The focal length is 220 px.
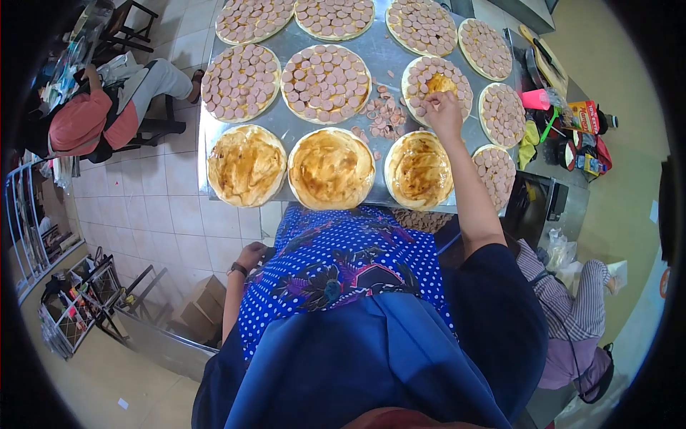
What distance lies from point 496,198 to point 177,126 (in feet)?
5.594

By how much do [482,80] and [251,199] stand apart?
72.3cm

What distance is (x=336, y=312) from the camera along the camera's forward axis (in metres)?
0.194

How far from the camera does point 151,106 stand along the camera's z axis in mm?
898

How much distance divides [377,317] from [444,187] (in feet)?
1.433

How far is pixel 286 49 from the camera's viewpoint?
40.6 centimetres

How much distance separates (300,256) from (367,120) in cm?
36.3

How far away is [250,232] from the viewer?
4.432 feet

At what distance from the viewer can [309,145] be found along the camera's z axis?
47.5 cm

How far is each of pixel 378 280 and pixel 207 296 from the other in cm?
158.8

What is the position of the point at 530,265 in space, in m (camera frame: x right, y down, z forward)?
(0.729, 0.209, 0.598)

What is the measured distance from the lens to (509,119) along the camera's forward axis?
45.6cm

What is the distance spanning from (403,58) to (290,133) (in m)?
0.340

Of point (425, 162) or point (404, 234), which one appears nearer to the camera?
point (404, 234)

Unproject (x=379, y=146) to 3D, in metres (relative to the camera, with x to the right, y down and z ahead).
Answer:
(0.088, -0.155, 0.498)

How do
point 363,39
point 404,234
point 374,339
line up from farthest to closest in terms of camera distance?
point 363,39 > point 404,234 > point 374,339

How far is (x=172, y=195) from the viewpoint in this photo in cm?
123.7

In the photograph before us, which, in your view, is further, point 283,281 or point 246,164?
point 246,164

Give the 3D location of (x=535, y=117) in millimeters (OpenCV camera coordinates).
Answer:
(737, -362, 529)

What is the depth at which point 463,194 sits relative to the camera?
0.373m

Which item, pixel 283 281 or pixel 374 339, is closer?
pixel 374 339

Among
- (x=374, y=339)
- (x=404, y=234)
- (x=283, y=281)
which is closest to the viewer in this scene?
(x=374, y=339)

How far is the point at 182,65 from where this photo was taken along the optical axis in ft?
3.150
